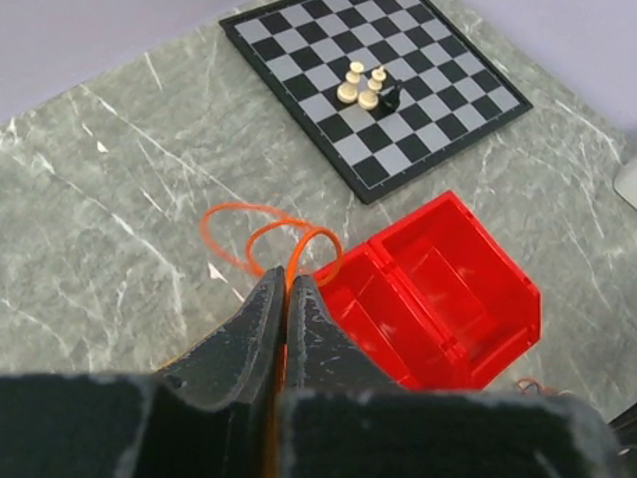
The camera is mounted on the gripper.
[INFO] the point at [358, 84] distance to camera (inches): 27.1
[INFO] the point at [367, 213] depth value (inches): 25.2
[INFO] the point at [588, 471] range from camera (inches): 1.2
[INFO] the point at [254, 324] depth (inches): 4.1
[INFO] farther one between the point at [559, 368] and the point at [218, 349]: point at [559, 368]
